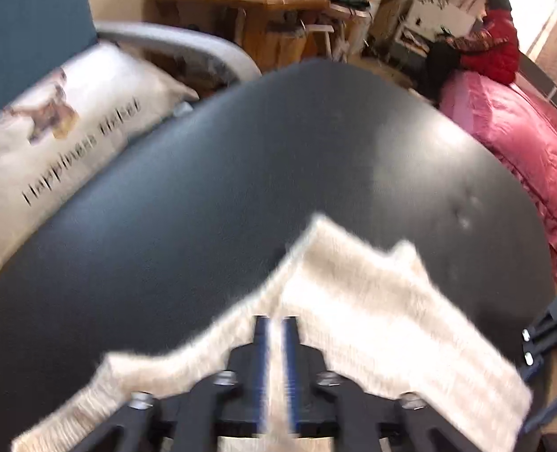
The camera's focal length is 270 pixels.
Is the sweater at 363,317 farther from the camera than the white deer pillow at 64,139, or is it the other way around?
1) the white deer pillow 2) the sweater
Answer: 1) the white deer pillow
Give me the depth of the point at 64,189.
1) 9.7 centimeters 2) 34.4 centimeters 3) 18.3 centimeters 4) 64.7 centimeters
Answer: 2) 34.4 centimeters
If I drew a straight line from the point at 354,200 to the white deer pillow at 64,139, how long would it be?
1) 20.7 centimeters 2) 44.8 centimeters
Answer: 2) 44.8 centimeters
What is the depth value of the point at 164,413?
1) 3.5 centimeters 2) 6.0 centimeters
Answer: 2) 6.0 centimeters
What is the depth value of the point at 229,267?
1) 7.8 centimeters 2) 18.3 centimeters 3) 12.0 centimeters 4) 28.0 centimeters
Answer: 2) 18.3 centimeters
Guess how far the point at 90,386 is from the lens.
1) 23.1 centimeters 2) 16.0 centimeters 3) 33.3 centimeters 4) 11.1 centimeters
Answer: 4) 11.1 centimeters
